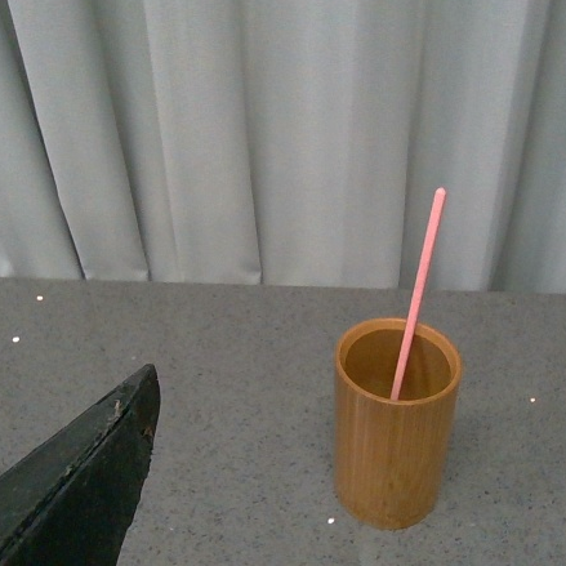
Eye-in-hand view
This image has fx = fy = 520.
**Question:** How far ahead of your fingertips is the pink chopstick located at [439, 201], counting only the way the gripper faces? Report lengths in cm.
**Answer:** The approach depth from the fingertips to the pink chopstick located at [439, 201] is about 25 centimeters.

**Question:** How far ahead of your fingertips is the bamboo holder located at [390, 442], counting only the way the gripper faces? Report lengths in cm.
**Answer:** The approach depth from the fingertips to the bamboo holder located at [390, 442] is about 14 centimeters.

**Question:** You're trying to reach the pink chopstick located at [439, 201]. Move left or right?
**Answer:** To line up with the pink chopstick located at [439, 201], the gripper must shift right.

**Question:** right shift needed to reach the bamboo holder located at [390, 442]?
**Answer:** Yes.

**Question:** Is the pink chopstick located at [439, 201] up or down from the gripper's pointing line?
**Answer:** For pointing at the pink chopstick located at [439, 201], the required vertical shift in the gripper frame is down.

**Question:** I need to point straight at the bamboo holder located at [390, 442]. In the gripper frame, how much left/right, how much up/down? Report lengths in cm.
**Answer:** Aligning the claw with the bamboo holder located at [390, 442] in gripper coordinates takes 4 centimeters right and 19 centimeters down.

